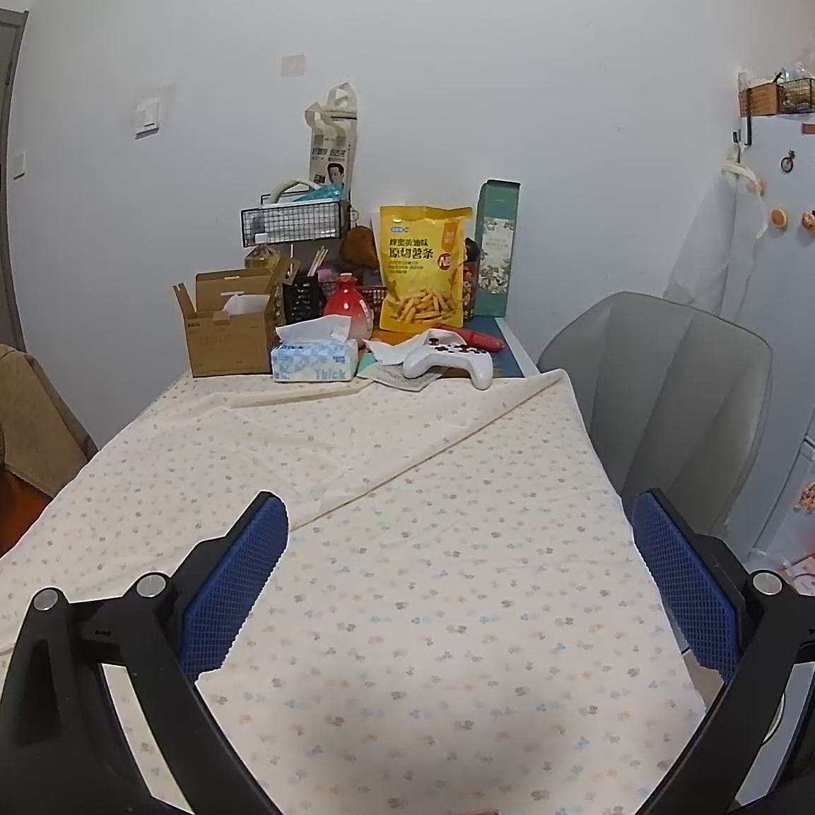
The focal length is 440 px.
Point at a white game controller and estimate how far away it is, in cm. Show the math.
Position in the image: (467, 358)
Endpoints: (407, 356), (493, 370)
Size in the image = √((493 − 407)² + (370 − 356)²) = 87 px
Actual size ≈ 15.1 cm
Depth = focal length × actual size / size in the image = 440 × 15.1 / 87 = 76.4 cm
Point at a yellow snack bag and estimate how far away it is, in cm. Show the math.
Position in the image: (420, 240)
Endpoints: (381, 269), (462, 271)
Size in the image = √((462 − 381)² + (271 − 269)²) = 81 px
Actual size ≈ 18.3 cm
Depth = focal length × actual size / size in the image = 440 × 18.3 / 81 = 99.4 cm
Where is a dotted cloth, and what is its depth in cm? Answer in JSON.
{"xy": [456, 639], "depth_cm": 30.1}
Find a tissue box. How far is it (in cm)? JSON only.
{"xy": [307, 362], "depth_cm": 69.4}
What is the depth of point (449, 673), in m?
0.271
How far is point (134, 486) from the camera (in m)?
0.417
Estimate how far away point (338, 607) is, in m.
0.322
